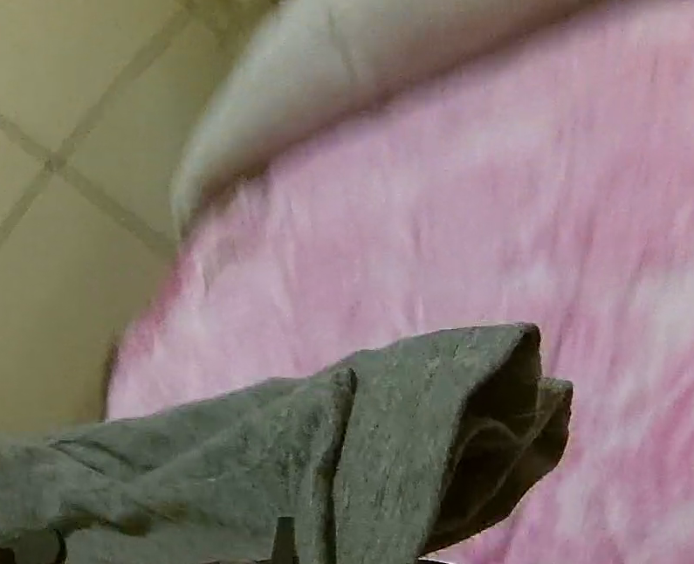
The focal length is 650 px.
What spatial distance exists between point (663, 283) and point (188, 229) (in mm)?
740

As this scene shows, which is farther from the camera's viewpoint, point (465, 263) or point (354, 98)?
point (354, 98)

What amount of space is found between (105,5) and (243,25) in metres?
0.43

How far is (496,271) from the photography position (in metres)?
0.38

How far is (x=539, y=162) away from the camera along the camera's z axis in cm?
41.4

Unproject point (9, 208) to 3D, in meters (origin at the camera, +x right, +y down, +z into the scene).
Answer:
(-0.799, -0.201, 1.410)

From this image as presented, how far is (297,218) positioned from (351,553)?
56.4 cm

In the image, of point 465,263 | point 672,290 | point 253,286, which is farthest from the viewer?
point 253,286

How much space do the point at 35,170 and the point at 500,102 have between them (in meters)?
1.31

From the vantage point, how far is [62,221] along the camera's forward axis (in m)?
1.49

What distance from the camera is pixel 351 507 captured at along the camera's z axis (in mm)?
94

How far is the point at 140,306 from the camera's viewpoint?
158.2cm

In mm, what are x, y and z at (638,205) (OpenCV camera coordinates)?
(156, -45, 327)

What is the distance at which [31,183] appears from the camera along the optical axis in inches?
57.17

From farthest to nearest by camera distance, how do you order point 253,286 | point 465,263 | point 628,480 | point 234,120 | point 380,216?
point 234,120
point 253,286
point 380,216
point 465,263
point 628,480

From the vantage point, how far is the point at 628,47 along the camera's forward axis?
1.383 feet

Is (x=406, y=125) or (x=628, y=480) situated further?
(x=406, y=125)

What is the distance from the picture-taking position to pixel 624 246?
1.041ft

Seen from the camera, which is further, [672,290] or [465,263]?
[465,263]

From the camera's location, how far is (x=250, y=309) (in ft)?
1.93

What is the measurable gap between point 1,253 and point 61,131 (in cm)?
34.8

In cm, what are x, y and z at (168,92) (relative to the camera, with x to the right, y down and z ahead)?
(-48.3, -53.4, 171.2)
